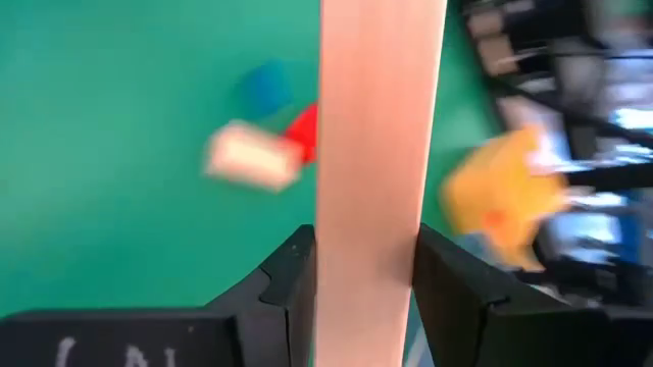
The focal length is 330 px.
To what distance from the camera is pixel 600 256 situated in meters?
0.649

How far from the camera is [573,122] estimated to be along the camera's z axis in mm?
495

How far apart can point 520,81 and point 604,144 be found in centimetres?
15.9

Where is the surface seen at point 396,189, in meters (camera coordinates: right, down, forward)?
(0.018, 0.001, 0.091)

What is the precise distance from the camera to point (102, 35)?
0.189 m

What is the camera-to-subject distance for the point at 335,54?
8.2cm

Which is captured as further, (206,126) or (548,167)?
(548,167)

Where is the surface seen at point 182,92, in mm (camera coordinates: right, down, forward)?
(-97, -62, 216)

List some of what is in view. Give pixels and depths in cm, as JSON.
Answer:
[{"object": "bar", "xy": [378, 121], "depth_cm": 8.7}]

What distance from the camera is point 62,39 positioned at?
6.92 inches

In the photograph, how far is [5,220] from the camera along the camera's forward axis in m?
0.152

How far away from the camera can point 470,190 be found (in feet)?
1.283

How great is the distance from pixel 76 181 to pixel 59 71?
59 millimetres

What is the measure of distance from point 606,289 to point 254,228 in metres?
0.715

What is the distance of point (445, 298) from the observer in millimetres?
75

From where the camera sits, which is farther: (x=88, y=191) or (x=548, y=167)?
(x=548, y=167)

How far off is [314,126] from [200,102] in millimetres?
90

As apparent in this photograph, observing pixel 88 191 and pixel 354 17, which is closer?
pixel 354 17
